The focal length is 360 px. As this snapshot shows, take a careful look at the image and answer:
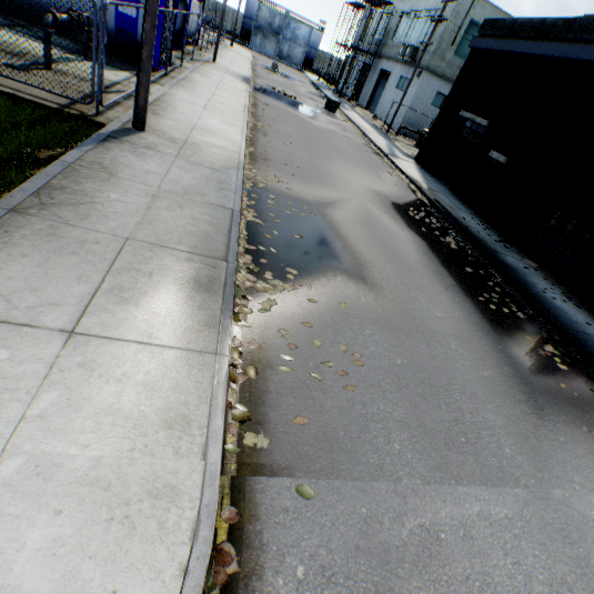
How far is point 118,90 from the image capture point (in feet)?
34.0

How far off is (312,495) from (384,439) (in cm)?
116

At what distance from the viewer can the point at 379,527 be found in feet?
10.4

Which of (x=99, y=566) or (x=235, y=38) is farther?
(x=235, y=38)

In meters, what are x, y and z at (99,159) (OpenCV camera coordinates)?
(-3.52, -2.48, 6.55)

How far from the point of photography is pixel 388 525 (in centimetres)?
322

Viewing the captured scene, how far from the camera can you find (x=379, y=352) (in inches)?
204

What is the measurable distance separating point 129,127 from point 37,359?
7.01m

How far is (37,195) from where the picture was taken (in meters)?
5.04

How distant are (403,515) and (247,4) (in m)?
64.1

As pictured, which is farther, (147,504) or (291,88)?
(291,88)

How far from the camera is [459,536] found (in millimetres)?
3347

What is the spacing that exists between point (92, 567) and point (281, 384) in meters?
2.23

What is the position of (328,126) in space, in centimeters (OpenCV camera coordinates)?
(187, -1001, 2049)

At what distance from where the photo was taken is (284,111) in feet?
62.4

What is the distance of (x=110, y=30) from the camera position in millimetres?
13431

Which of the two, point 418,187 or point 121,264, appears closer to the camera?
point 121,264

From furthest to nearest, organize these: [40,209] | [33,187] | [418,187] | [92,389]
[418,187]
[33,187]
[40,209]
[92,389]

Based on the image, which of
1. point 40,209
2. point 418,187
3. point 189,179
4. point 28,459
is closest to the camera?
point 28,459

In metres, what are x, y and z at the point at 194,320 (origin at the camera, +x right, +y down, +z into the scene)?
(-1.16, 0.26, 4.17)

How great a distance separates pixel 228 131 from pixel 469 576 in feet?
38.0

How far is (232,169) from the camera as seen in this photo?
8.54m

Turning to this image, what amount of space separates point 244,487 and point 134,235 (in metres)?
3.65
